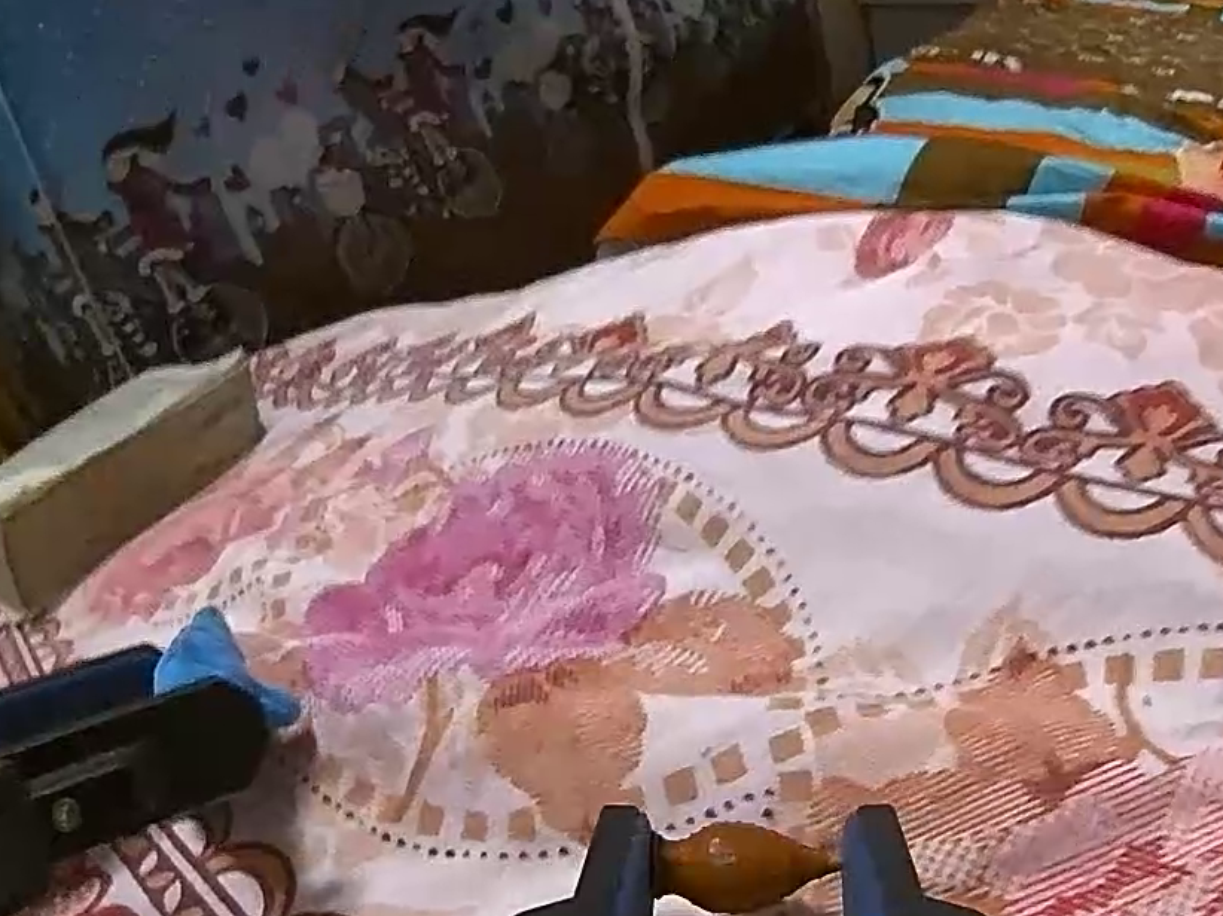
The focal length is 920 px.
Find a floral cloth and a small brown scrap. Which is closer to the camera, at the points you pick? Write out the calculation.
Floral cloth: at (1116, 558), depth ≈ 14.8 cm
Small brown scrap: at (740, 866), depth ≈ 11.5 cm
Depths: 11.5 < 14.8
Closer to the camera: small brown scrap
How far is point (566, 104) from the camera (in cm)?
101.4
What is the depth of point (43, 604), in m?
0.24
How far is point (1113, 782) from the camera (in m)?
0.12
